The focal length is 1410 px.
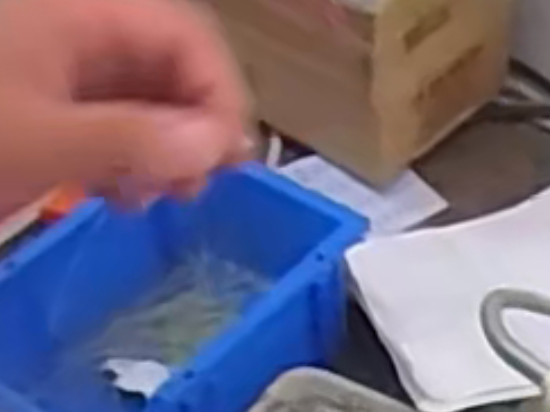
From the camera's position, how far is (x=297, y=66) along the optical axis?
795 mm

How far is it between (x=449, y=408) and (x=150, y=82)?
0.264 metres

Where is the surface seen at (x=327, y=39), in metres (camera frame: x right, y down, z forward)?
(0.028, -0.089, 0.759)

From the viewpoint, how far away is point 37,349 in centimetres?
71.1

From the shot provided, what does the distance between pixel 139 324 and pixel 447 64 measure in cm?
22.0

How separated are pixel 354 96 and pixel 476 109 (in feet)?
0.337

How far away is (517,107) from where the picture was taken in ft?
2.756

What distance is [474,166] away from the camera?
828 mm

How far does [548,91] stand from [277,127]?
0.556 ft

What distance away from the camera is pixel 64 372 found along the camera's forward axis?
0.700 metres

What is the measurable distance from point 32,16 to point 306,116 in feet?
1.255

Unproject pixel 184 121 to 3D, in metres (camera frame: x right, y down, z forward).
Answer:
(-0.026, -0.025, 0.422)

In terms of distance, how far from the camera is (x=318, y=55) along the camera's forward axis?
0.775 meters

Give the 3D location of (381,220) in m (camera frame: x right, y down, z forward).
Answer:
(0.060, 0.008, 0.794)

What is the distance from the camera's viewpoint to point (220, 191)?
716mm

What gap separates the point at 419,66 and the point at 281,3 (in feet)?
0.267

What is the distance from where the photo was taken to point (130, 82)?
17.45 inches

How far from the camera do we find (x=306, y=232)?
0.703 metres
